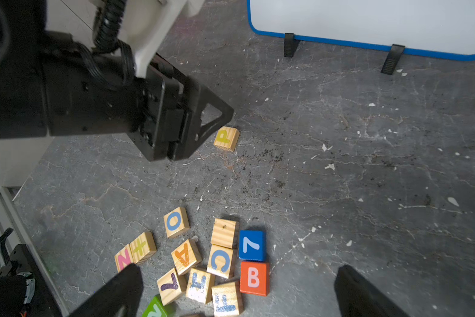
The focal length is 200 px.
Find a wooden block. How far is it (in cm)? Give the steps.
Location: (172, 282)
Endpoints: (162, 276), (178, 297)
Apparent span = √((178 - 162)² + (297 - 276)²) = 26 px
Real span ≈ 3.2 cm
Distance from the camera = focal length · real span / apparent span = 200 · 3.2 / 26 = 24.6 cm
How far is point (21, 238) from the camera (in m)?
0.412
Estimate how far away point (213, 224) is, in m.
0.259
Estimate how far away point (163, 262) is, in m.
0.282
